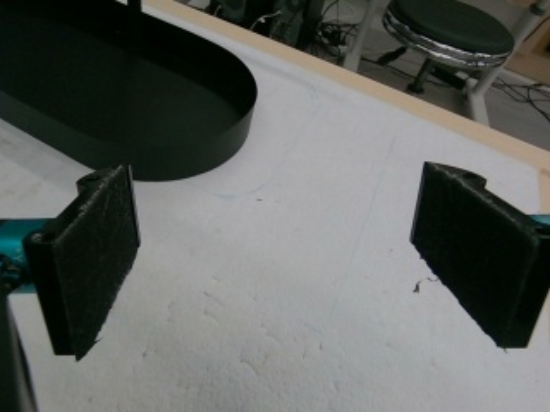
Between the spot at pixel (126, 60) and the spot at pixel (188, 356), the one that comes first in depth is the spot at pixel (188, 356).
The spot at pixel (98, 357) sits 16 cm from the camera.
The table @ (293, 344) appears at a camera distance of 19 cm.
The depth of the spot at pixel (179, 167) is 24 cm.
The spot at pixel (196, 93) sits 31 cm from the camera.
The spot at pixel (391, 304) is at a depth of 22 cm.
The z-distance from the camera to the spot at pixel (435, 270) is 11 cm.
